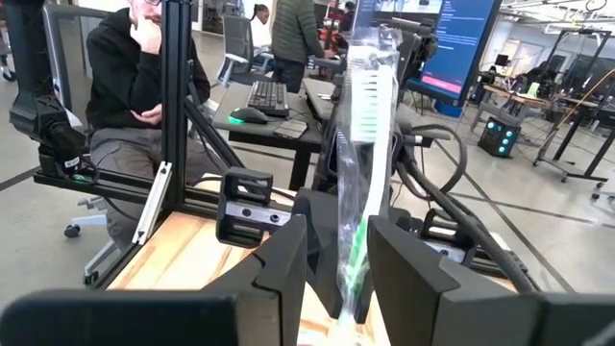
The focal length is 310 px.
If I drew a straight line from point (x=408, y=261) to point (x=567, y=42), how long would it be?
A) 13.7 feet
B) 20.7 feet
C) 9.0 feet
B) 20.7 feet
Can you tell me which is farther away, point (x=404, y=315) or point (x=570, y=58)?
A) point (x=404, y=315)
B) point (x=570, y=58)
B) point (x=570, y=58)
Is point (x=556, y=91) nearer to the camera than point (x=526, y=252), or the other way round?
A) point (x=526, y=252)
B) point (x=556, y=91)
A) point (x=526, y=252)
